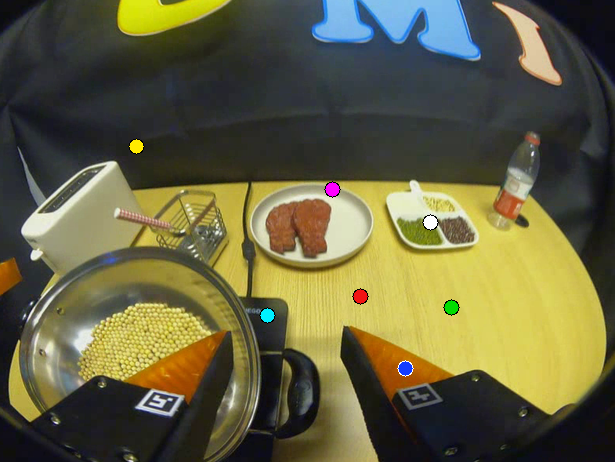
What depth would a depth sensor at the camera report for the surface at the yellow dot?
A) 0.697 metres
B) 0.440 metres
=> B)
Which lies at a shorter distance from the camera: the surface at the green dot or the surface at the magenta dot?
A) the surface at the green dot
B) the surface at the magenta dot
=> A)
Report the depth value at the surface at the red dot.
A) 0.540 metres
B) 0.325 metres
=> B)
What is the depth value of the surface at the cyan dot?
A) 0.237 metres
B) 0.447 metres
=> A)
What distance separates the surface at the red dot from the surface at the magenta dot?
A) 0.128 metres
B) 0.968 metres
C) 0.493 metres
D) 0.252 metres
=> D)
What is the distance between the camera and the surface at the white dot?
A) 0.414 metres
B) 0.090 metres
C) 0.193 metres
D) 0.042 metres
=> A)
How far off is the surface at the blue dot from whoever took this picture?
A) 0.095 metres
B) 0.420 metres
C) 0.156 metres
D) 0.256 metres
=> A)
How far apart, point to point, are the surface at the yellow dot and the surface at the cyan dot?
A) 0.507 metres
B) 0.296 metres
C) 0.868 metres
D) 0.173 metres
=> A)
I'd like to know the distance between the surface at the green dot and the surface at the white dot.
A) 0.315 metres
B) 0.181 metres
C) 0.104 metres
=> B)
